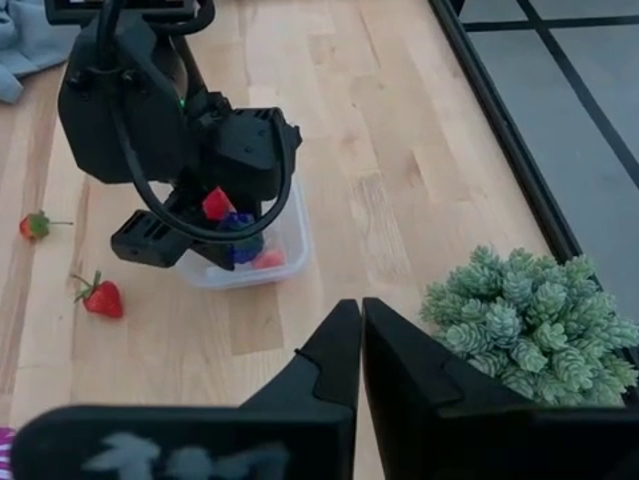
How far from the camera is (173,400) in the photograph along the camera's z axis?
36.8cm

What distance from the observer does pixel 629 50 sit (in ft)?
6.78

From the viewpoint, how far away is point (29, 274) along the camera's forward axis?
1.365 ft

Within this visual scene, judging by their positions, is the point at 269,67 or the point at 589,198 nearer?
the point at 269,67

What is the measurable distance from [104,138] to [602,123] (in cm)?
208.9

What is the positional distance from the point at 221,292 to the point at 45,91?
36.5 centimetres

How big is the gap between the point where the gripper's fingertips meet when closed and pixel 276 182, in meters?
0.21

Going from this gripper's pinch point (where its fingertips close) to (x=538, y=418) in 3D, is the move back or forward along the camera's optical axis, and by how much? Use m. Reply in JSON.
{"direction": "back", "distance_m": 0.074}

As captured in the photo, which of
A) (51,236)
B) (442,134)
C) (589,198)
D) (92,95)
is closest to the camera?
(92,95)

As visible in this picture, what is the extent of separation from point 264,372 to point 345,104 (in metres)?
0.35

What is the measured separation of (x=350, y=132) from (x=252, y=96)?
13.7 cm

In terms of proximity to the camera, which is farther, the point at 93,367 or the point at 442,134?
the point at 442,134

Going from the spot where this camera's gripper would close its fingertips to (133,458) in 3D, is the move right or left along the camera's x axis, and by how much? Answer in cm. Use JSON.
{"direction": "left", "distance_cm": 2.5}

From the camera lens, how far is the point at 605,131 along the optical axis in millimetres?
1779

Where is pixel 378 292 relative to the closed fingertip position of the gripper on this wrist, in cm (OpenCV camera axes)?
(4.9, 3.3, 32.2)

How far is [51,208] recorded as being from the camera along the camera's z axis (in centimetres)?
45.4

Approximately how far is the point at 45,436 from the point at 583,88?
2.32m

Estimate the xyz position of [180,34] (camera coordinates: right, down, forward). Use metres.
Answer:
(-0.080, -0.117, 0.244)

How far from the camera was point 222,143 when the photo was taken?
0.30 meters

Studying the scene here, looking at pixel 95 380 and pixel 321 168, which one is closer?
pixel 95 380

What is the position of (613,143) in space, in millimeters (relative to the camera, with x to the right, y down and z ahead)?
(1190, -392, 1747)

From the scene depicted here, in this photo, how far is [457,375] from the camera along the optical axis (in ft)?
0.22

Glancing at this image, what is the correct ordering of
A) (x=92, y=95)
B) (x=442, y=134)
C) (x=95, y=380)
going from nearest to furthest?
(x=92, y=95), (x=95, y=380), (x=442, y=134)

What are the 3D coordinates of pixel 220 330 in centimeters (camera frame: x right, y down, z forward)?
(-9.3, 8.4, 40.2)

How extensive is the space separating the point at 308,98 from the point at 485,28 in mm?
1912

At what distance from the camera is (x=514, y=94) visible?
1.85 m

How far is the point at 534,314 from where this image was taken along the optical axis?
0.29 m
